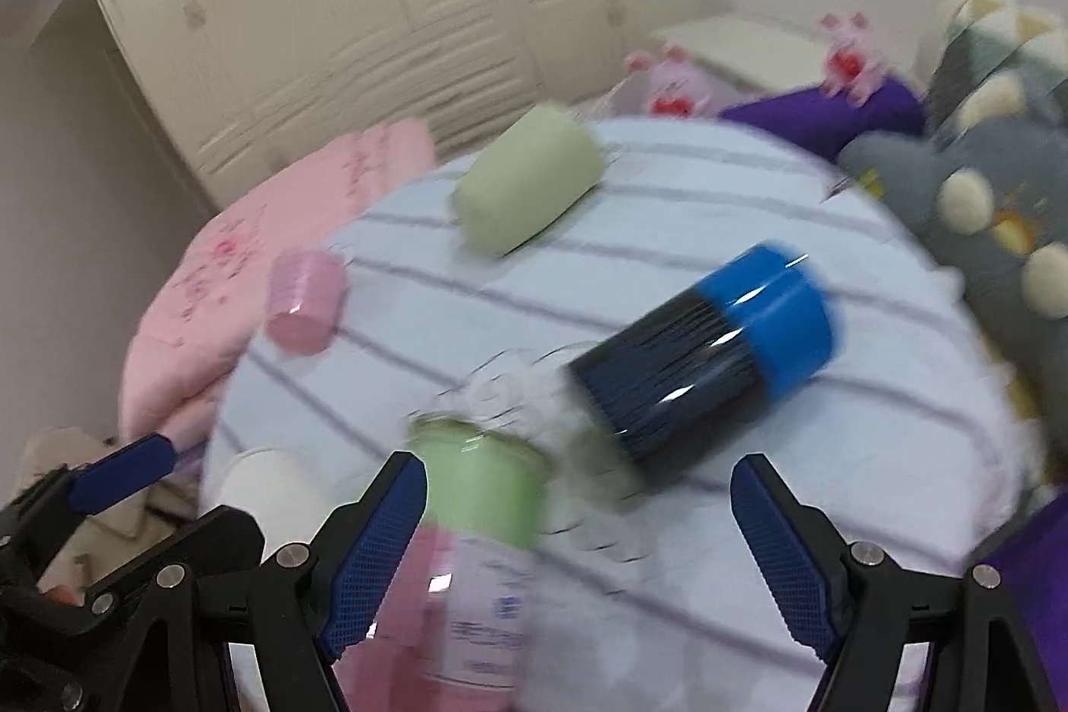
Can I get the width of the black-and-blue cup? Report lengths in mm. Answer in JSON.
Answer:
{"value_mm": 58}
Camera-to-black-and-blue cup range? Report lengths in mm. Answer in JSON.
Answer:
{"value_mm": 167}
